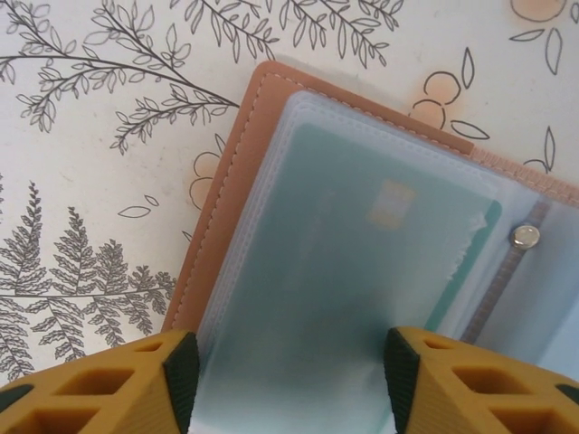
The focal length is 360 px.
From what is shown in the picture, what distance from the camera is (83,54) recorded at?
9.4 cm

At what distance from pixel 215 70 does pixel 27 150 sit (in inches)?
2.31

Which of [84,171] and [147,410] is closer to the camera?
[147,410]

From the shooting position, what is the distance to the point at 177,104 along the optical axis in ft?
0.311

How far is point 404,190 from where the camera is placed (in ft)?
0.276

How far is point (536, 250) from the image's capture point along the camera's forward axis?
90 millimetres

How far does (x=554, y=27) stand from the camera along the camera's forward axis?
0.086 meters

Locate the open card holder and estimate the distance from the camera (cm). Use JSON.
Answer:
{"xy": [222, 190], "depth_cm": 9.5}

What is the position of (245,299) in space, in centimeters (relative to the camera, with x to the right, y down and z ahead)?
(-1.1, 2.1, 9.1)

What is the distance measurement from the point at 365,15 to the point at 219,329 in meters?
0.088

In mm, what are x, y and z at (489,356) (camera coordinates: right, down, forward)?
(41, 29, 73)

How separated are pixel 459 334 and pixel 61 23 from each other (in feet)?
0.437

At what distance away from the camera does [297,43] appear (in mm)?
90

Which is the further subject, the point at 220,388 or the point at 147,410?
the point at 220,388

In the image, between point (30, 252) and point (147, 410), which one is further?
point (30, 252)

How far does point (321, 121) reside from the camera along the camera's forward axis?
0.269 ft

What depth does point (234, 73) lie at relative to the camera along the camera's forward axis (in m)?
0.092

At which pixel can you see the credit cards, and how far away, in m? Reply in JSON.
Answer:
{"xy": [362, 235], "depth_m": 0.087}
